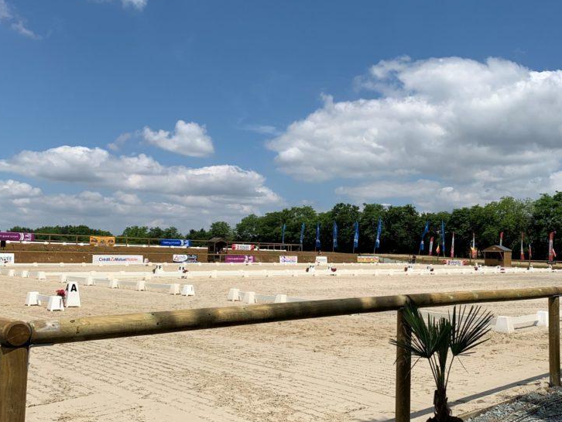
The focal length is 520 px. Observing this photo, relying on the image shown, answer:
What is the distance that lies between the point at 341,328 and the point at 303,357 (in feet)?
11.9

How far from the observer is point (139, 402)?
5.77 m

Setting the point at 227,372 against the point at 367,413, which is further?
the point at 227,372

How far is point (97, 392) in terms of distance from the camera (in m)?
6.17

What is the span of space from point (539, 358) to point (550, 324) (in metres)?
3.49

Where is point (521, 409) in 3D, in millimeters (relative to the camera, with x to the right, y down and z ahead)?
(2368, 1956, 4954)

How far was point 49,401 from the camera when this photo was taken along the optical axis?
5792 mm

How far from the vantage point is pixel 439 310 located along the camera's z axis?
1429 centimetres

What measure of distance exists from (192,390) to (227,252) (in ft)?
178

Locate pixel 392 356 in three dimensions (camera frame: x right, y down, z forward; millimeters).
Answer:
(1909, 2507, 8791)

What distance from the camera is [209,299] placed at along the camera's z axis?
18817mm

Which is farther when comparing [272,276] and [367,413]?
[272,276]

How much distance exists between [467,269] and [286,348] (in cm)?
5004

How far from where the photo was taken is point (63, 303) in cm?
1585

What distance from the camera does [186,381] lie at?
671 cm

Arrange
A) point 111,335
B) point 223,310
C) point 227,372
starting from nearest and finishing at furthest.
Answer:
point 111,335 < point 223,310 < point 227,372

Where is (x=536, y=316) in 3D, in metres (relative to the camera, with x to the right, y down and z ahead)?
(6.30, 2.60, 12.43)

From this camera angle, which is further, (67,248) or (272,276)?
(67,248)

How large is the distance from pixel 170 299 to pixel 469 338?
15.8 m

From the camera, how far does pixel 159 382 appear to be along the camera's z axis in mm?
6615

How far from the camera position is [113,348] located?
892cm

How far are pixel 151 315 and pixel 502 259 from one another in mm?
70363

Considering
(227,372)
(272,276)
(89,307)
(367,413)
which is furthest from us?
(272,276)
